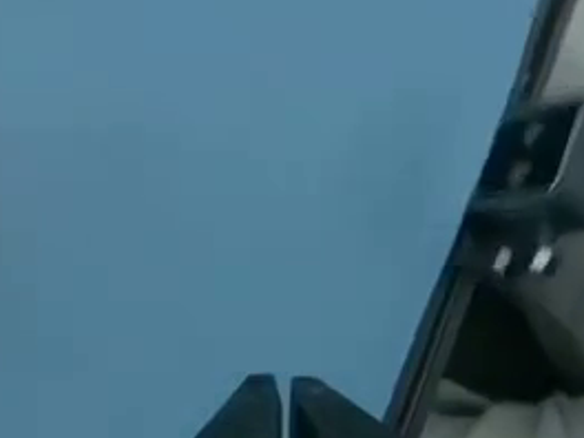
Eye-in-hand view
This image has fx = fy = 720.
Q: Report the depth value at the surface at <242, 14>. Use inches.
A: 15.0 inches.
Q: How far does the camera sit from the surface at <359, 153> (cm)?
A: 40.8 centimeters.
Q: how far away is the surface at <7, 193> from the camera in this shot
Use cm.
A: 30.7 centimeters.
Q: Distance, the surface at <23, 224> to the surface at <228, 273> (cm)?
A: 10.3 centimeters.
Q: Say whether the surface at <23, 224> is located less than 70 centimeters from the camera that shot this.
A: Yes.
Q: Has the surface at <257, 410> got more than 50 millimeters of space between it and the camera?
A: Yes.
